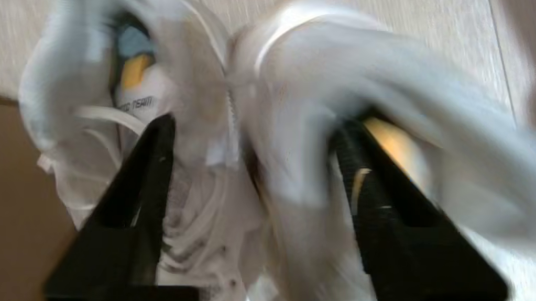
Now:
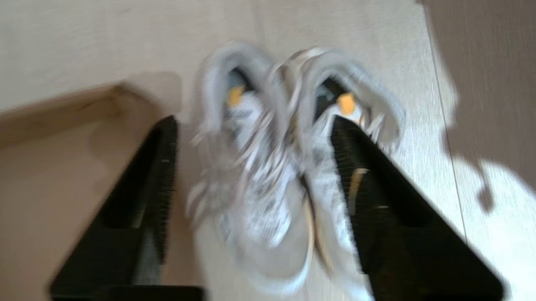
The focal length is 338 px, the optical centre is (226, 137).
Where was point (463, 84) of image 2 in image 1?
out of view
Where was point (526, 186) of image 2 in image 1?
out of view
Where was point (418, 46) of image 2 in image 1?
out of view
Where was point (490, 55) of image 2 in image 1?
out of view
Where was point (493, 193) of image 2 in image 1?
out of view
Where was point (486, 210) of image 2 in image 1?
out of view
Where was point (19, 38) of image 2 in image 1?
out of view
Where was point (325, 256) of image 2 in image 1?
out of view
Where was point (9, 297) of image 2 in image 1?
out of view
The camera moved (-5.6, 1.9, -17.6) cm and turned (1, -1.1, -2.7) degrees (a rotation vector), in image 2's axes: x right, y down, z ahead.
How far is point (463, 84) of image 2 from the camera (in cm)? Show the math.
Same point in image 1: out of view, so can't triangulate
Estimated depth ≈ 41.0 cm
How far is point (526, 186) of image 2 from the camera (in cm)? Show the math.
Same point in image 1: out of view, so can't triangulate
Estimated depth ≈ 40.6 cm
